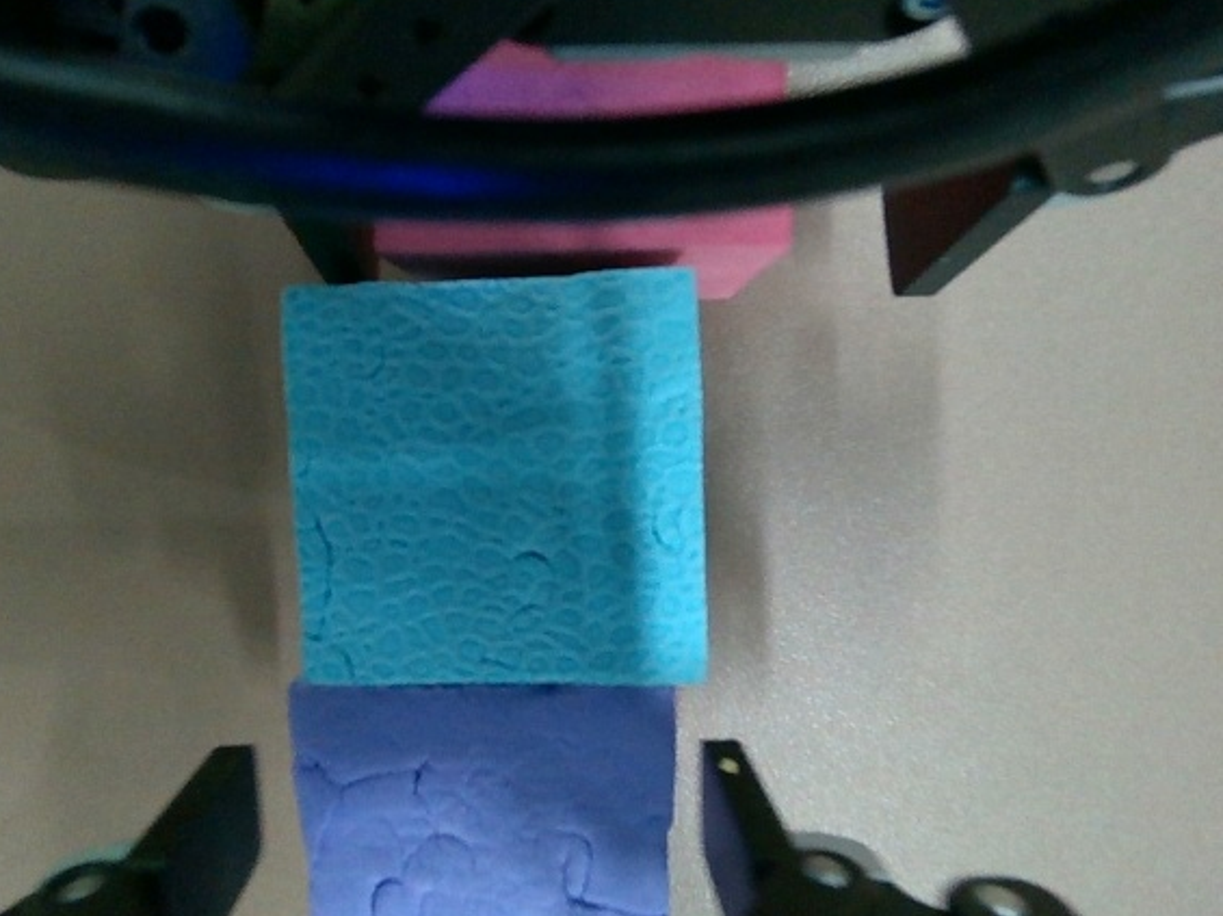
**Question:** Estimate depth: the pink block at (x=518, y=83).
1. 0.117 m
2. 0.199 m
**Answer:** 1. 0.117 m

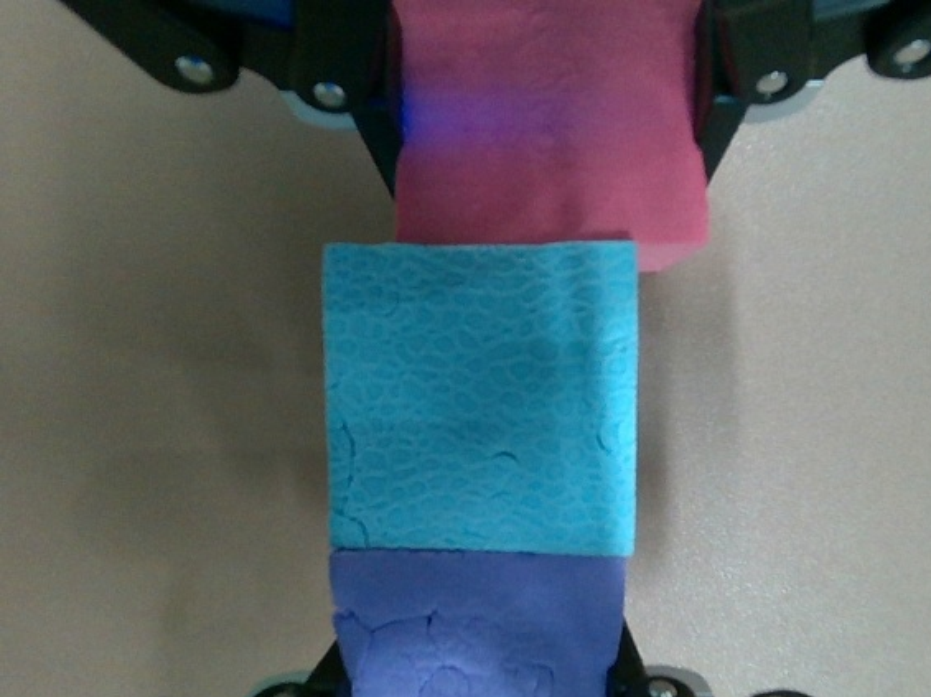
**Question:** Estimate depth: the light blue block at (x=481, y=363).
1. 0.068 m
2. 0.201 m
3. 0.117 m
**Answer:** 3. 0.117 m

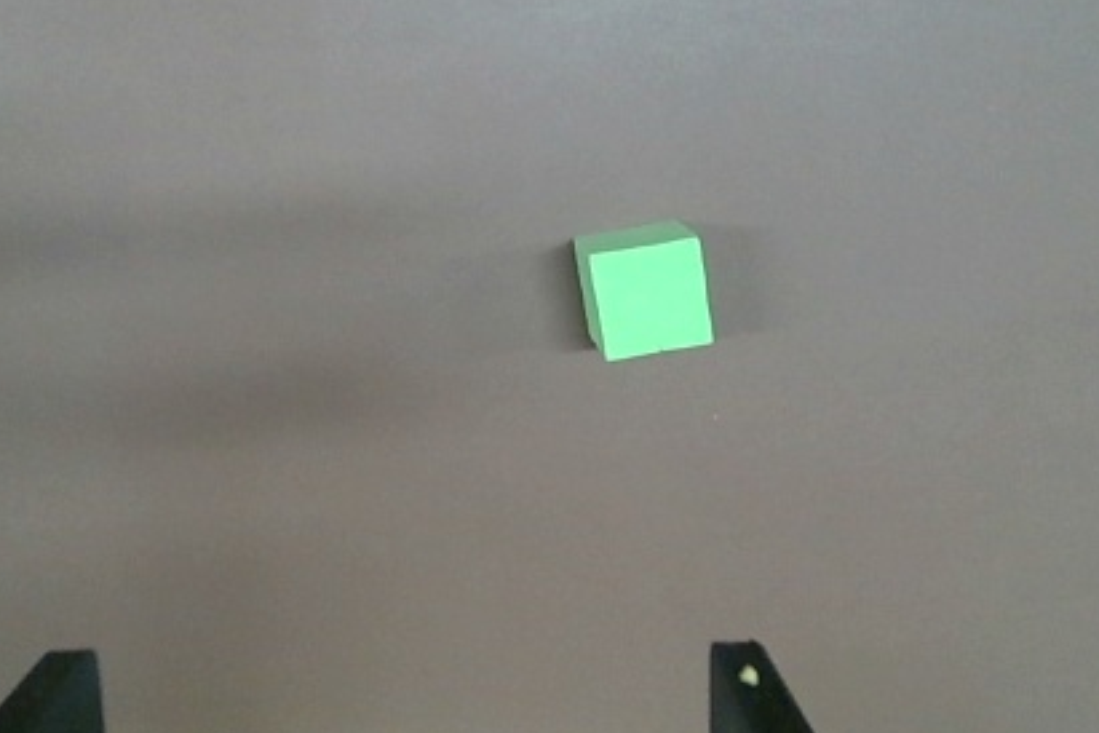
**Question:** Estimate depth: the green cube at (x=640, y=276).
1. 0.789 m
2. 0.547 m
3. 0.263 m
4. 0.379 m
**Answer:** 2. 0.547 m

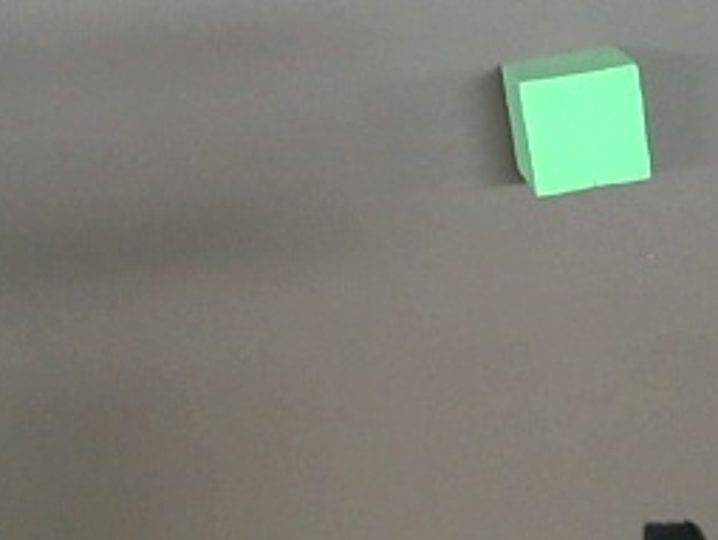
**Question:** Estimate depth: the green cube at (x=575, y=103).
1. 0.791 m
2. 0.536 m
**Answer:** 2. 0.536 m

